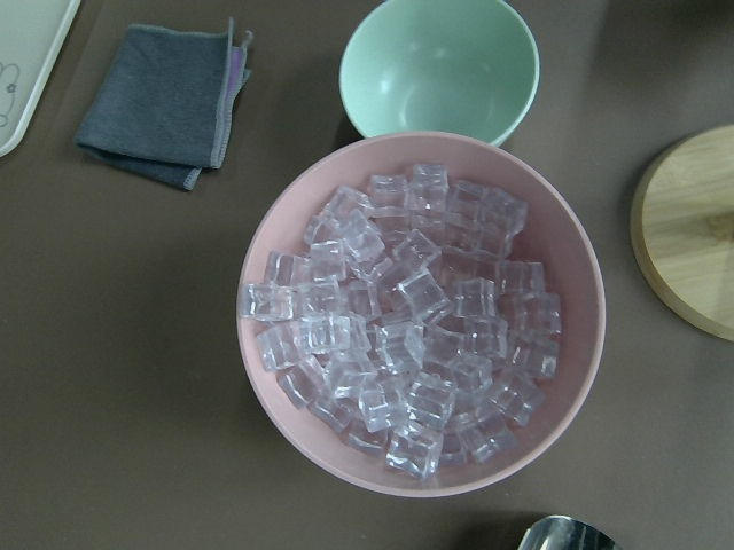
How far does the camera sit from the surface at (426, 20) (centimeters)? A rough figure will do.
Depth: 41 centimeters.
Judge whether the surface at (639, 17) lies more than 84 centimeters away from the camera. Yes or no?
no
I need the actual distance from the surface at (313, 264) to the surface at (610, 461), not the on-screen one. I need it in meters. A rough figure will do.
0.23 meters or so.
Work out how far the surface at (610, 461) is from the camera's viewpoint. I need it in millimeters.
The camera is 343 millimeters from the surface at (610, 461).
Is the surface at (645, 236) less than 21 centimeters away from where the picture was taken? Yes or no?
no
